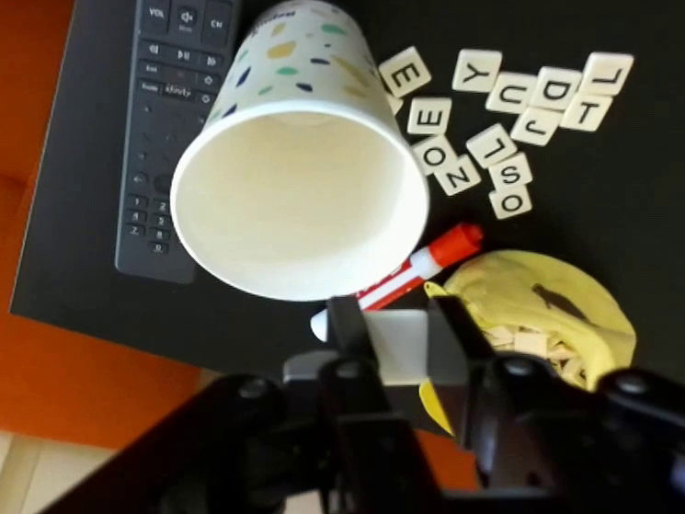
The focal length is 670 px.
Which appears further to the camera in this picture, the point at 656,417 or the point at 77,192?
the point at 77,192

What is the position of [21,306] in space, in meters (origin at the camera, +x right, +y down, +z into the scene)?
(-0.210, 0.033, 0.423)

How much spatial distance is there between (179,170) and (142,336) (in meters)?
0.256

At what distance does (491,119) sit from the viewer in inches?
13.34

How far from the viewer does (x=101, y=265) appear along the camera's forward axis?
0.400 m

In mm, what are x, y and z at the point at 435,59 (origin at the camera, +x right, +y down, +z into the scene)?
(42, -91, 316)

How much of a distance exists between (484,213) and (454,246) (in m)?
0.024

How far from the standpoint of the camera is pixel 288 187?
29.0cm

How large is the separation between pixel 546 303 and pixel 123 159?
0.231 meters

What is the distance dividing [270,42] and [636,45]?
168mm

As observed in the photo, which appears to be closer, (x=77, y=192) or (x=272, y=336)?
(x=77, y=192)

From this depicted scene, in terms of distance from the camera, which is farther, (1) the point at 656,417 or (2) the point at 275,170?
(2) the point at 275,170

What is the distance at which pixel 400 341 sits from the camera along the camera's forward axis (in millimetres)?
164

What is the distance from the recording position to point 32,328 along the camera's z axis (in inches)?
22.63

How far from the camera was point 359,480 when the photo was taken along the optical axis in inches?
3.54

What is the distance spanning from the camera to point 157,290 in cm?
41.6

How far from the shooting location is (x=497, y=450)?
0.424 feet
